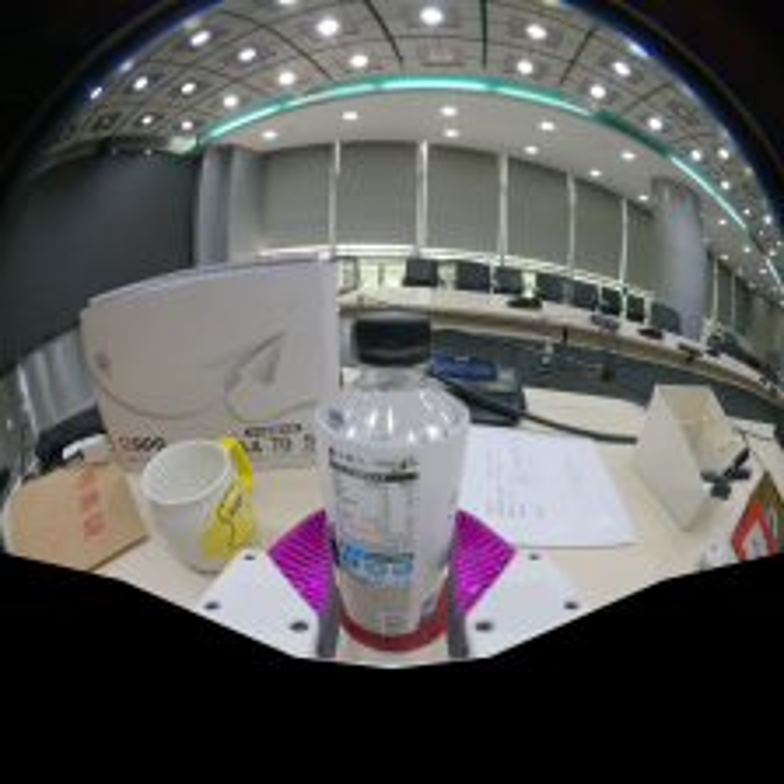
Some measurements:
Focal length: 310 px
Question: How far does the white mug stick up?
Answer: around 3.4in

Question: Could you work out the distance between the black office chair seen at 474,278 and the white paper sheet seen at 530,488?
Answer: around 176.3in

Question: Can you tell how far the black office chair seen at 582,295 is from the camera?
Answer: around 172.4in

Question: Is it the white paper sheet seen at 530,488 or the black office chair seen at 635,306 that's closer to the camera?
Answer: the white paper sheet

